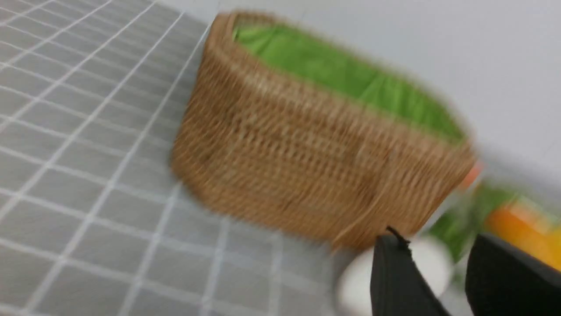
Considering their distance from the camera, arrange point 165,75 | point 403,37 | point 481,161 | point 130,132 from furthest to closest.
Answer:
1. point 481,161
2. point 403,37
3. point 165,75
4. point 130,132

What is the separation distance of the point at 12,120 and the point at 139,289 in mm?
189

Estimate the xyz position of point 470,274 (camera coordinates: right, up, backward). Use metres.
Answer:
(0.052, -0.031, -0.111)

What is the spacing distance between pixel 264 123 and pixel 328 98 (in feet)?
0.172

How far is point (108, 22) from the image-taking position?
0.558 meters

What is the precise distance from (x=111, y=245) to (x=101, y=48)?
1.022ft

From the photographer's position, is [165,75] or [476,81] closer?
[165,75]

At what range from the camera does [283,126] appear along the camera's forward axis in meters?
0.303

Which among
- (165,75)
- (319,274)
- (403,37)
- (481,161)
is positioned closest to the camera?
(319,274)

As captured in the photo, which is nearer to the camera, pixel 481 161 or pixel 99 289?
pixel 99 289

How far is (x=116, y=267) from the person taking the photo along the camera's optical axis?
264 mm

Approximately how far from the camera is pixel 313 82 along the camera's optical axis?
437 mm

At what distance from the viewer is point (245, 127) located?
0.301 m

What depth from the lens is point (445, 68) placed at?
757mm

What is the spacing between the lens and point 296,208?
34.9 centimetres

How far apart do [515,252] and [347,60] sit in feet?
1.154

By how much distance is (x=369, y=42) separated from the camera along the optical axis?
28.73 inches

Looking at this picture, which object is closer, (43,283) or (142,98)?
(43,283)

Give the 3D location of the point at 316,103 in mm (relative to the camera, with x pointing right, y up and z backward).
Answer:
(26, 45, -296)

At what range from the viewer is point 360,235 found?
374 mm

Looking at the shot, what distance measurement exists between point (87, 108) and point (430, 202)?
13.23 inches

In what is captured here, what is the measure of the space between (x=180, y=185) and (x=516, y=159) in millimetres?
790

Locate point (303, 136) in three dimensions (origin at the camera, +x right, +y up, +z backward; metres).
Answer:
(0.017, 0.021, -0.310)
